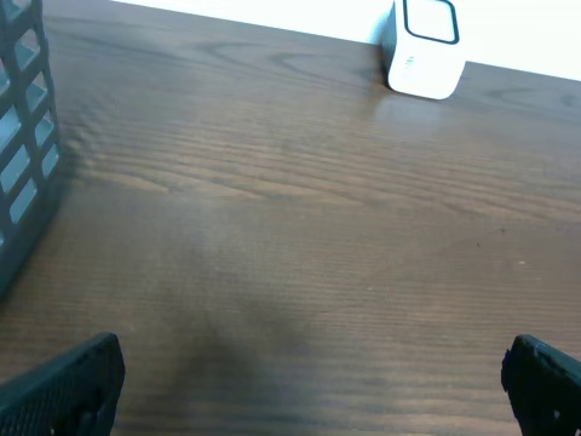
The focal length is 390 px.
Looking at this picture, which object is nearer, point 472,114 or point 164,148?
point 164,148

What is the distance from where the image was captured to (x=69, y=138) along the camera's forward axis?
0.326m

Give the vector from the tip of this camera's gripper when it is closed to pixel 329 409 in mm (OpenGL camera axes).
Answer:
(18, -73, -123)

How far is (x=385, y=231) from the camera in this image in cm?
32.0

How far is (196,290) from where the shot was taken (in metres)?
0.254

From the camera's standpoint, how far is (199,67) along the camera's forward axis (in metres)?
0.438

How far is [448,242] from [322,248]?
0.113 meters

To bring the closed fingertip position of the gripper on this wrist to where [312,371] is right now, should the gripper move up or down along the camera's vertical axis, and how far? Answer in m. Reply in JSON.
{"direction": "down", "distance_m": 0.056}

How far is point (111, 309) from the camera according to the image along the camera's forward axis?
236 millimetres

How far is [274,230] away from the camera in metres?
0.299

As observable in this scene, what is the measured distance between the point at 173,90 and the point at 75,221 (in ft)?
0.604

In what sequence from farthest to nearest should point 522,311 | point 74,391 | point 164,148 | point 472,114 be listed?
point 472,114, point 164,148, point 522,311, point 74,391

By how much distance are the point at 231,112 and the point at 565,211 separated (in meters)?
0.353

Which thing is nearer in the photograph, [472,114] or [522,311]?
[522,311]

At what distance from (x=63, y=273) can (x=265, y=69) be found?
31.9cm

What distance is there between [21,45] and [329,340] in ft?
0.765

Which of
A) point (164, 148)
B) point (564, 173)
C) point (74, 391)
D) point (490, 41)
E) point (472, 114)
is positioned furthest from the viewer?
point (490, 41)

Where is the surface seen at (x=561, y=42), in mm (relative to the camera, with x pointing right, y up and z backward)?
(429, 277, -596)

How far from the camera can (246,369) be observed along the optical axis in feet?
0.739

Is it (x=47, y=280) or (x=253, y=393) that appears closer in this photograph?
(x=253, y=393)

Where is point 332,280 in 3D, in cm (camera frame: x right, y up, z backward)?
(3.0, -4.4, -27.7)

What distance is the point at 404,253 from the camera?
12.09 inches

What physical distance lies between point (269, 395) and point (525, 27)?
648mm

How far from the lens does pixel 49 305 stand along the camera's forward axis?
23.1 cm

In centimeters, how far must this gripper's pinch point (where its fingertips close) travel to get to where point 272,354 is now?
14.7

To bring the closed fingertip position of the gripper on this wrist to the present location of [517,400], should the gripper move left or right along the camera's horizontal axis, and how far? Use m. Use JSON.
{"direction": "right", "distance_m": 0.049}

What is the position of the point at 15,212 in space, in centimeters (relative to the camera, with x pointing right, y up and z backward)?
(-15.0, 0.3, -22.1)
